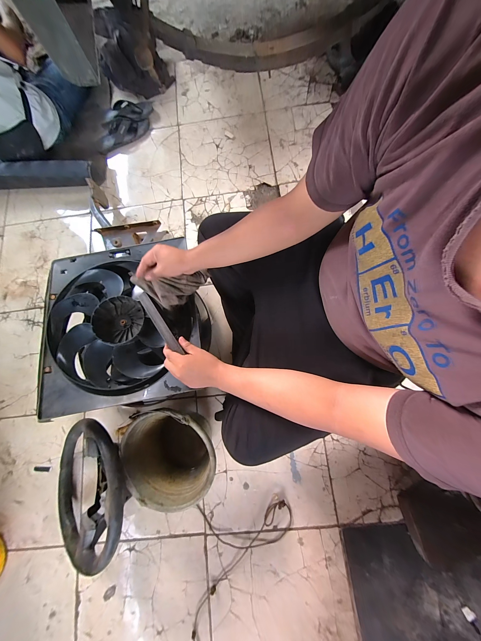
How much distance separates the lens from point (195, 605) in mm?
589

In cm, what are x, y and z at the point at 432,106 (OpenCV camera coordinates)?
(15.2, -16.9, 16.9)

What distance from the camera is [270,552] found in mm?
614

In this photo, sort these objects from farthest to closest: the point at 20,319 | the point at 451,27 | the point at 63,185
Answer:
the point at 63,185 → the point at 20,319 → the point at 451,27

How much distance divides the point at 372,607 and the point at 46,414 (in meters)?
0.961

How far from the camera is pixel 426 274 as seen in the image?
22.0cm

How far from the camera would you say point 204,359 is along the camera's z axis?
0.490 m

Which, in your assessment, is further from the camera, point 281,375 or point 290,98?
point 290,98

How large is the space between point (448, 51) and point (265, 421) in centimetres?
52.4

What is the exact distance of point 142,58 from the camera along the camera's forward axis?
53.4cm

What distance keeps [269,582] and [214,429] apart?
1.375 ft

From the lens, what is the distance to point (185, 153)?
0.932 m

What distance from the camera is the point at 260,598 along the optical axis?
580 mm

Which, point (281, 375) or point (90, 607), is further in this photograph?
point (90, 607)

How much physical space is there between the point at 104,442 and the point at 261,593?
59.7cm

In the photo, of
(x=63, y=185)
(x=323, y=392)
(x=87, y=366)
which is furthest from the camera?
(x=63, y=185)

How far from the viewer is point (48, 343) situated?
22.19 inches

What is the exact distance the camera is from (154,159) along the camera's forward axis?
933 mm

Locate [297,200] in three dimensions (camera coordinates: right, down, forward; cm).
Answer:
(10.1, -21.2, 37.9)

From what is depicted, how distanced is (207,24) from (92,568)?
2049 millimetres

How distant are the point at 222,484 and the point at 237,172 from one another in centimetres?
116.0

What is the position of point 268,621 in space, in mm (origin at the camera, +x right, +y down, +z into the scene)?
(76, 801, 569)

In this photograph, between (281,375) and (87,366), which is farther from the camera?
(87,366)
